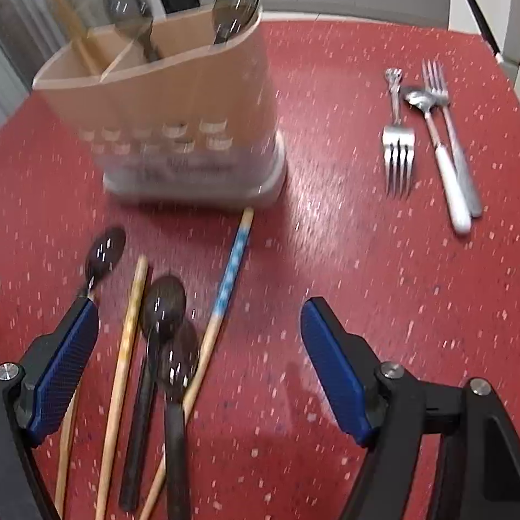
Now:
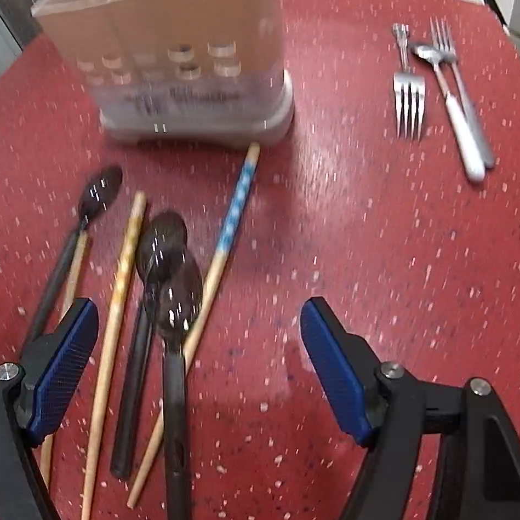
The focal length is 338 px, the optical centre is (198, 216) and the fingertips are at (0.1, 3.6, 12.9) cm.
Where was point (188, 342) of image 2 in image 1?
[186, 397]
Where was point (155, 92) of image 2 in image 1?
[153, 162]
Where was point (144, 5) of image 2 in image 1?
[139, 86]
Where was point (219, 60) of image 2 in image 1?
[211, 135]
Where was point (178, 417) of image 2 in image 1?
[178, 459]
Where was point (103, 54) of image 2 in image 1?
[103, 126]
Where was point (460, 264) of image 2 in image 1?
[442, 318]
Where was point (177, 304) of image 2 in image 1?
[177, 364]
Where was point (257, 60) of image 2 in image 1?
[247, 133]
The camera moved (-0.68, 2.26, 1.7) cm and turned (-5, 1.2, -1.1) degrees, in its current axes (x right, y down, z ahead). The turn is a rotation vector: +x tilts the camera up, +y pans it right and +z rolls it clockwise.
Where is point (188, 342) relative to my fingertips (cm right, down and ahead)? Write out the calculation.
Match in image 1: (186, 397)
Lens distortion: too large to triangulate
Estimated depth ≈ 16.7 cm
Right of the camera ≈ -0.5 cm
Down from the camera ≈ 6.6 cm
Offset = (right, down, depth) - fingertips = (-0.5, 6.6, 16.7) - (0.1, 3.6, 12.9) = (-0.6, 3.0, 3.8) cm
Would the fingertips close on that exact spot? no
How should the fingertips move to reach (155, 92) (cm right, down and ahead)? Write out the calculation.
Match in image 1: (153, 162)
Lens distortion: too large to triangulate
Estimated depth ≈ 20.9 cm
Right of the camera ≈ -2.8 cm
Down from the camera ≈ -8.1 cm
Offset = (right, down, depth) - fingertips = (-2.8, -8.1, 20.9) - (0.1, 3.6, 12.9) = (-2.9, -11.7, 8.0) cm
Would the fingertips close on that exact spot? no
